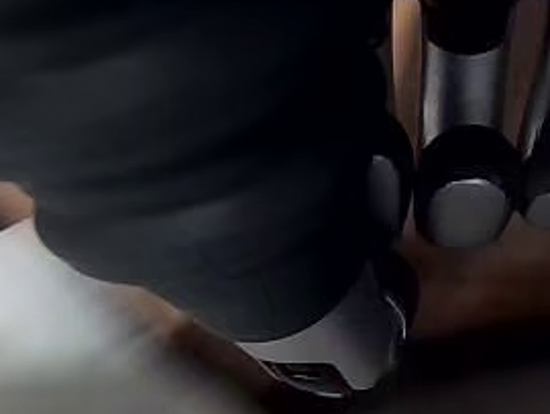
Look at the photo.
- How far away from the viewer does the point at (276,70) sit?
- 5.6 centimetres
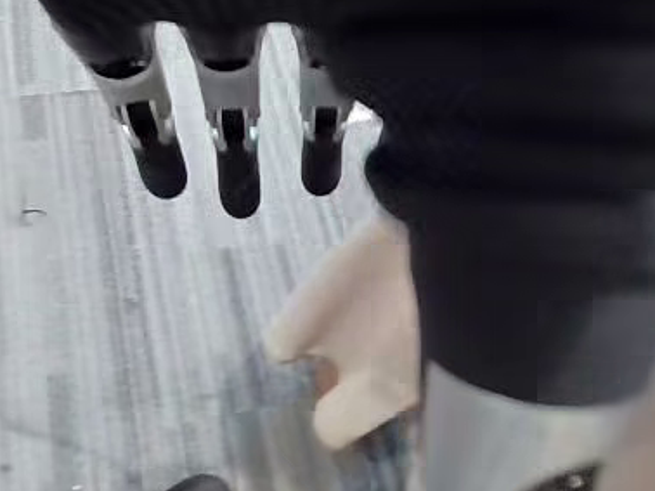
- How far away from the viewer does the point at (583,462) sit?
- 7.1 centimetres
